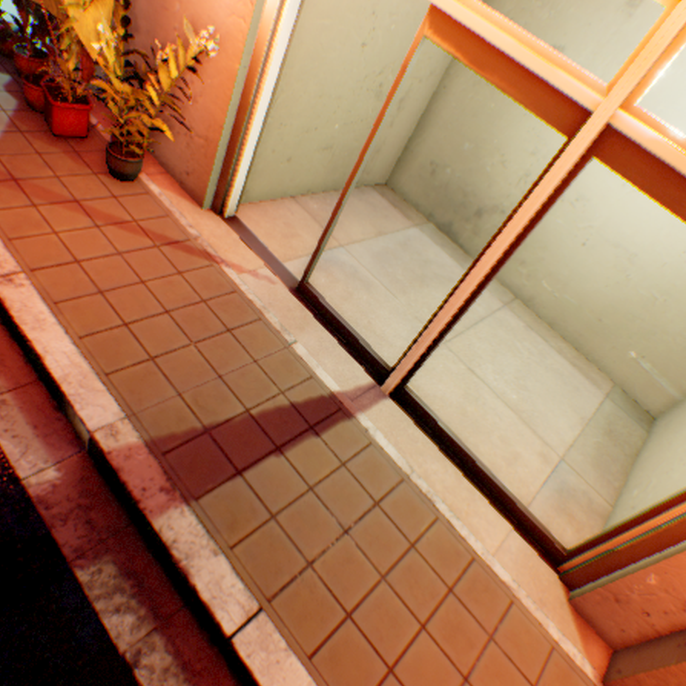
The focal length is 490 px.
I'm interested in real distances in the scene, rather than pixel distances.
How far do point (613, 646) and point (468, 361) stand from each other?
2.49m

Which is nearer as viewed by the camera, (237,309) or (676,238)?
(237,309)

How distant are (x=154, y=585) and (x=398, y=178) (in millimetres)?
5755

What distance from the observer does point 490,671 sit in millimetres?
2902

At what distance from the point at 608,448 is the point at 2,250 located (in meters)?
5.51

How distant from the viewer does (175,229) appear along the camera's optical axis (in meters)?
4.38

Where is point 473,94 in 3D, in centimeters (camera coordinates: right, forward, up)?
(151, 581, 290)

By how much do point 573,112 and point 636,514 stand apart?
8.05 feet

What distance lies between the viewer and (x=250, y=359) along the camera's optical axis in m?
3.73

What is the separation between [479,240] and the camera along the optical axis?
631 cm

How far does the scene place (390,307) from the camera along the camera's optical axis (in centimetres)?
496

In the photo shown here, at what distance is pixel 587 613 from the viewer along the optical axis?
339cm

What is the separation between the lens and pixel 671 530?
2.96m

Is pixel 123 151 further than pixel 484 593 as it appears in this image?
Yes

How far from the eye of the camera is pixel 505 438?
4361mm

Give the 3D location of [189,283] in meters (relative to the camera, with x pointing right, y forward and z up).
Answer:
(-1.27, 4.00, 0.49)

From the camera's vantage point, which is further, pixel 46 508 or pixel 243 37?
pixel 243 37

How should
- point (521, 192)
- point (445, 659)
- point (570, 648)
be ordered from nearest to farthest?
point (445, 659) → point (570, 648) → point (521, 192)

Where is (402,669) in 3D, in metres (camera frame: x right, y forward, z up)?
(0.32, 2.70, -1.80)

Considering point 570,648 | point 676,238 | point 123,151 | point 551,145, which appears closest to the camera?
point 570,648

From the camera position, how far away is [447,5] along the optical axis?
2876mm

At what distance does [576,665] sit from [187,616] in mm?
2459

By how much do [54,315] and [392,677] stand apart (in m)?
3.04
